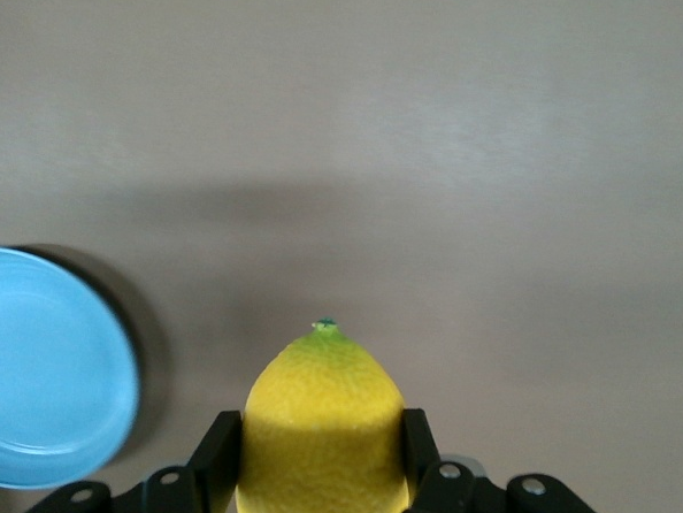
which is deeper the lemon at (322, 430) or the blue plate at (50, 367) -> blue plate
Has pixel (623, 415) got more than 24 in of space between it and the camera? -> No.
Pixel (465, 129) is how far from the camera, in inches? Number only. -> 12.2
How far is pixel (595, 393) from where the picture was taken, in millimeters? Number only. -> 338
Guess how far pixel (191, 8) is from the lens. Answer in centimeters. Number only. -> 30.5
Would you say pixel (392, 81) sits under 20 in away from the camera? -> Yes.
